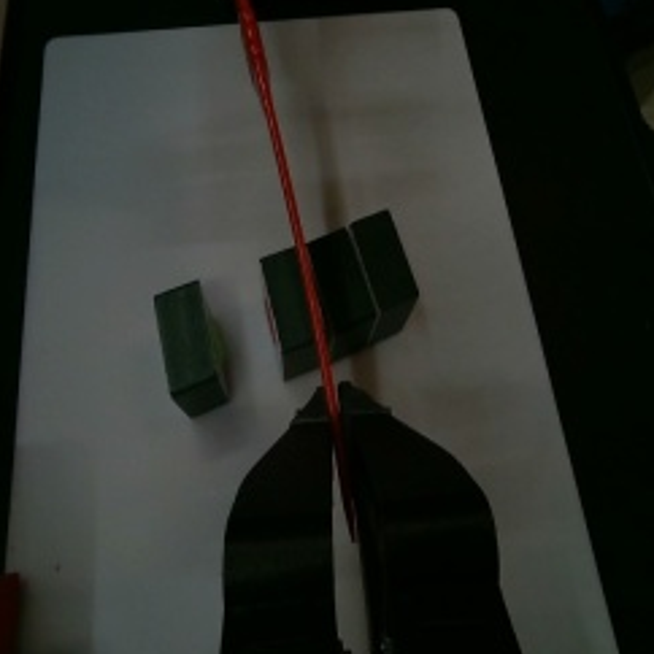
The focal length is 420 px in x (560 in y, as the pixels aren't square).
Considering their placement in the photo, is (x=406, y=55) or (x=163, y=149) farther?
(x=406, y=55)

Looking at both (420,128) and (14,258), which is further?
(420,128)

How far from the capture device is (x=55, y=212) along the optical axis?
221 mm

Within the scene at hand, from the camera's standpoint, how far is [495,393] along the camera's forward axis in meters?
0.211

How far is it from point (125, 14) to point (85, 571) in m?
0.243

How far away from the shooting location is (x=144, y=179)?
0.753 feet

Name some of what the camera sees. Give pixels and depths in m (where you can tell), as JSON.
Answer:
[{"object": "white cutting board", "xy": [136, 174], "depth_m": 0.230}, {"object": "knife", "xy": [287, 201]}, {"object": "single block", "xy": [193, 349], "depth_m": 0.172}]

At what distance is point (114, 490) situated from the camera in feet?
0.610

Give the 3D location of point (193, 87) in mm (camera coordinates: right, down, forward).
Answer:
(-80, -107, 248)

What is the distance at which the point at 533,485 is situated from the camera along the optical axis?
20.0 centimetres

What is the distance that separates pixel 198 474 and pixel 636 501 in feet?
0.695

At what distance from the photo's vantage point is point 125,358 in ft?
0.664

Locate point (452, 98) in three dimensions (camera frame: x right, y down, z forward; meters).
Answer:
(0.078, -0.106, 0.260)

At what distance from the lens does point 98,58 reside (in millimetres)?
250

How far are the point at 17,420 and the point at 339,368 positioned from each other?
15.3 centimetres

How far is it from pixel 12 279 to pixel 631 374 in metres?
0.327

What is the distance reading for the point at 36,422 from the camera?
0.629ft

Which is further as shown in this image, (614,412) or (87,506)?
(614,412)
